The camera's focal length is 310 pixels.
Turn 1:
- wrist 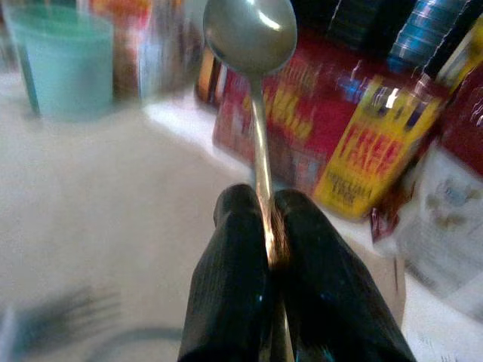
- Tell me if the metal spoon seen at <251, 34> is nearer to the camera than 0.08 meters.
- No
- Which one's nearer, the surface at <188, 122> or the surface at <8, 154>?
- The surface at <8, 154> is the nearer one.
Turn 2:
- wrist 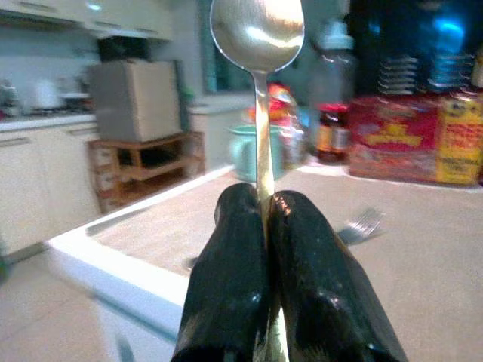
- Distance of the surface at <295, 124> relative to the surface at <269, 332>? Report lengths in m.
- Around 0.491 meters, point to point.
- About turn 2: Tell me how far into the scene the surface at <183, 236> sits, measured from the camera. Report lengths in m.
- Somewhere near 0.320 meters.
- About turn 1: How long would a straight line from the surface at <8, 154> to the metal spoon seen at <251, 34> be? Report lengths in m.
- Straight line: 0.248 meters.
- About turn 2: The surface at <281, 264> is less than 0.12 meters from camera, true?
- Yes
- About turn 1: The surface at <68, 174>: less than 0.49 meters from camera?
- Yes
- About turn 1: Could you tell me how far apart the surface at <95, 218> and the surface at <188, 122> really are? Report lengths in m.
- approx 0.180 meters
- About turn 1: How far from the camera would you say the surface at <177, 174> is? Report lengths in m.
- That's 0.297 meters.
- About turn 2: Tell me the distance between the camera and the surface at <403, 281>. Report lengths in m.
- Maybe 0.235 meters.
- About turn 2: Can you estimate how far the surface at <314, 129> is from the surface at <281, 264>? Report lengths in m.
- Around 0.545 meters, point to point.
